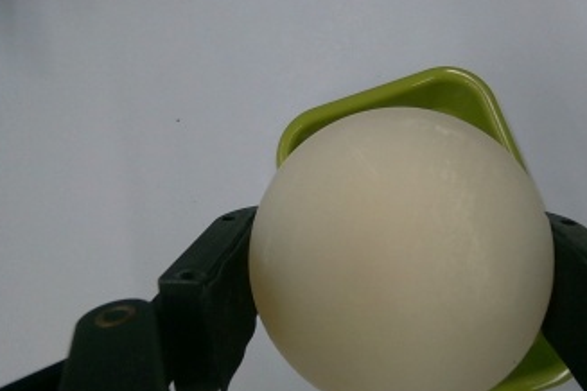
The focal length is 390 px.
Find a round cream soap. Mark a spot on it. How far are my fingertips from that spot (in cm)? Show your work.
Where the fingertips would meet: pixel (383, 232), depth: about 11.2 cm
Round cream soap: pixel (403, 259), depth: about 6.7 cm
Forward = object depth - fingertip depth = 6.7 - 11.2 = -4.5 cm
Right of the fingertips: about 0.0 cm
Down from the fingertips: about 0.1 cm
Distance = sqrt(forward^2 + right^2 + down^2) = sqrt((-4.5)^2 + 0.0^2 + 0.1^2) = 4.5 cm
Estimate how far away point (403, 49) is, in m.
0.201
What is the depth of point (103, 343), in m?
0.057
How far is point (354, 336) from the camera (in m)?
0.069
